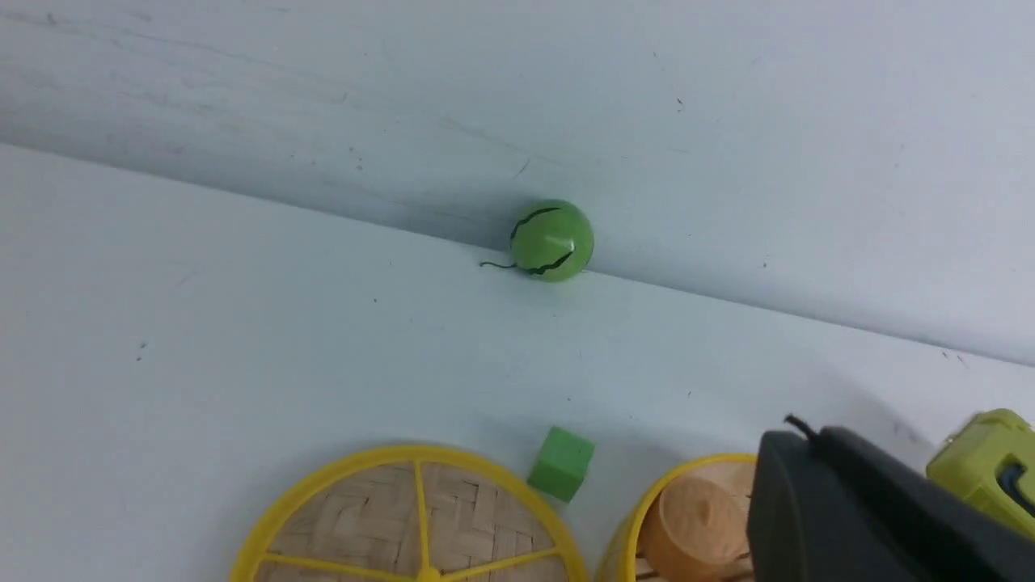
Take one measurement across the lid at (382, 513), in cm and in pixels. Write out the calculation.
Actual size ~ 19.3 cm
Endpoints: (265, 513), (555, 513)
Apparent size = 555 - 265 = 290 px
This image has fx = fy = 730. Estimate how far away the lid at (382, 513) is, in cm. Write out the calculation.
Depth = focal length * actual size / apparent size = 730 * 19.3 / 290 = 48.6 cm
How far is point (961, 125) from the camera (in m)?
0.624
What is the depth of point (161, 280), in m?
0.590
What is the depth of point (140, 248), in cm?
60.7
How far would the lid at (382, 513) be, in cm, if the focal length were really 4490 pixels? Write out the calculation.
Depth = focal length * actual size / apparent size = 4490 * 19.3 / 290 = 298.8 cm
